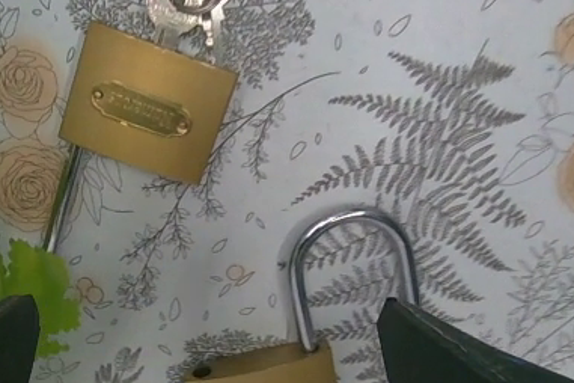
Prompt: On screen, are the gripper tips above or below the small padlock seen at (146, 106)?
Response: Below

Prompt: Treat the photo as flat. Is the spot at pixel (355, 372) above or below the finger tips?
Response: Below

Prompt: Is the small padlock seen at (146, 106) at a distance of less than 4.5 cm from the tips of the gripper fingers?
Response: No

